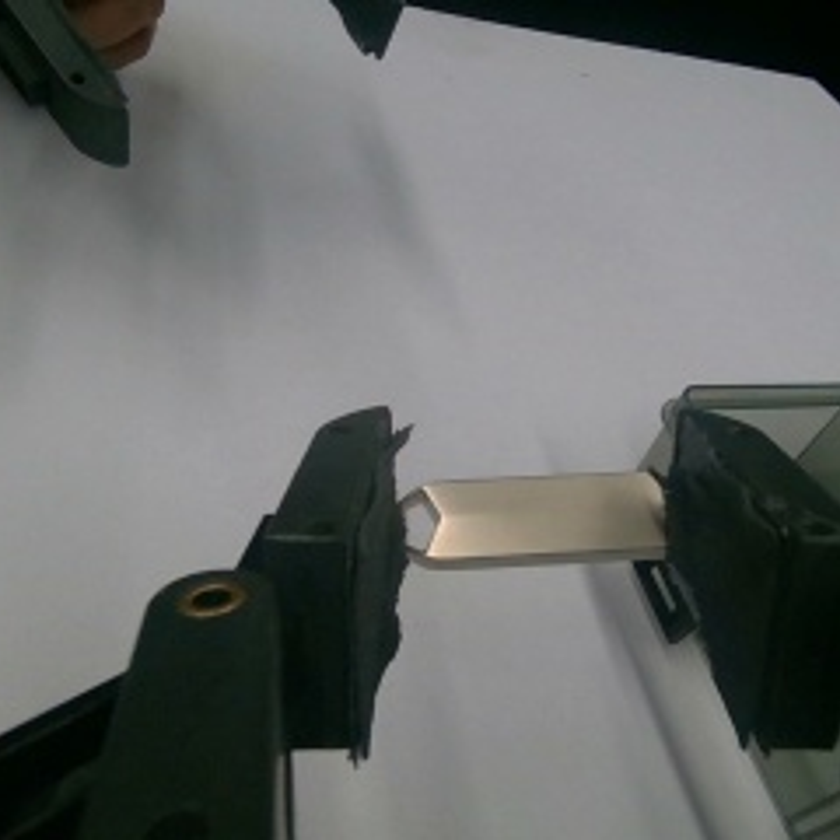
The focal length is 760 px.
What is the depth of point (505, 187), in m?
0.328
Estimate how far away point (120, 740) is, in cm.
5.1
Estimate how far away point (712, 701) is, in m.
0.186
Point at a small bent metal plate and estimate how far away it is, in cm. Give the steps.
Position in the image: (547, 519)
Edges: (436, 526), (663, 514)
Apparent size = √((663 − 436)² + (526 − 514)²) = 227 px
True size ≈ 2.7 cm
Distance = focal length × true size ÷ apparent size = 760 × 2.7 ÷ 227 = 9.0 cm
